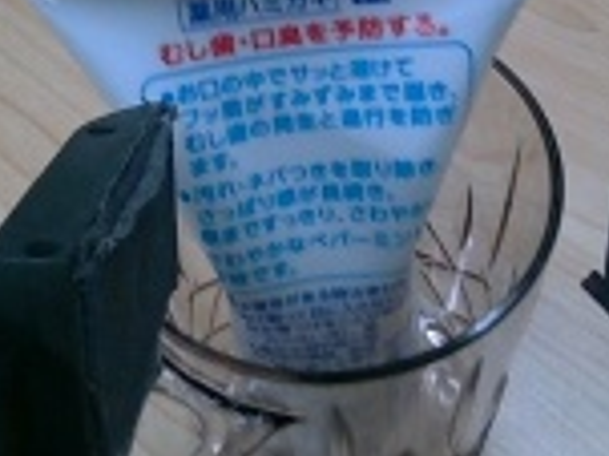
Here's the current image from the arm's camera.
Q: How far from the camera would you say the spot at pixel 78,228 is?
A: 7.4 centimetres
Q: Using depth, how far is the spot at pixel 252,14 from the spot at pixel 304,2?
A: 0.6 centimetres
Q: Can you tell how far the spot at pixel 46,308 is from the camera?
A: 7.1 centimetres
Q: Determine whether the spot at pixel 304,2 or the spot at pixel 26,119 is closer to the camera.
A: the spot at pixel 304,2
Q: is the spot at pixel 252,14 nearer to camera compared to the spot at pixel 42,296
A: no
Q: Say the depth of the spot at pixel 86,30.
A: 9.8 centimetres
